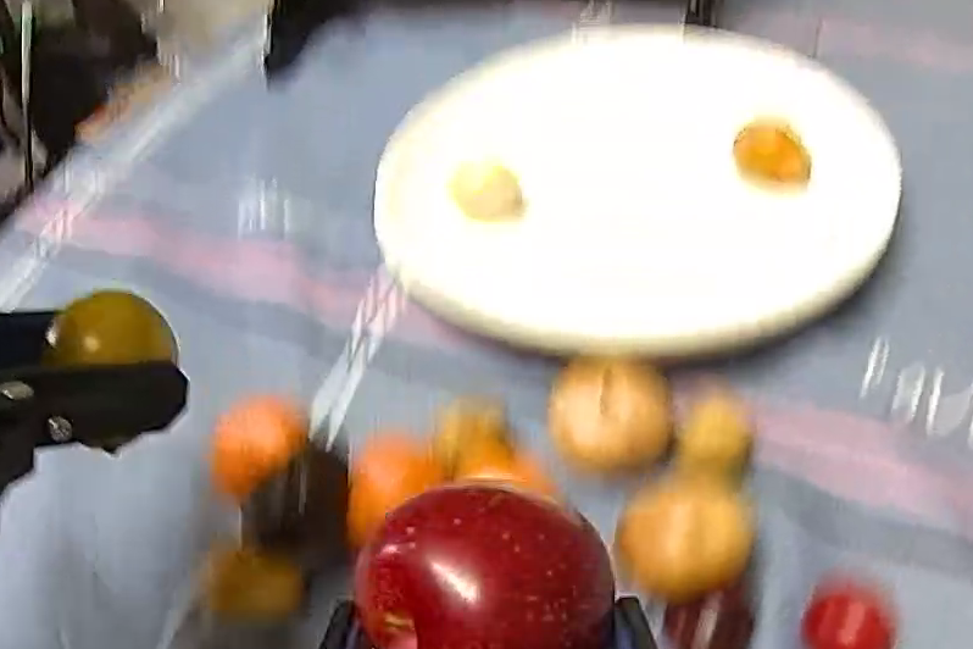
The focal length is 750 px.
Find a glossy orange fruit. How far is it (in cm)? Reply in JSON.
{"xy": [390, 467], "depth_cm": 25.8}
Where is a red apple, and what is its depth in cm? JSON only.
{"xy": [485, 589], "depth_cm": 10.2}
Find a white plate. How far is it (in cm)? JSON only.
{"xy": [640, 248], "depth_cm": 34.1}
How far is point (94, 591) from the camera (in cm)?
29.3
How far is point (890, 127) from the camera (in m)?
0.357
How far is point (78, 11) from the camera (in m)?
1.307
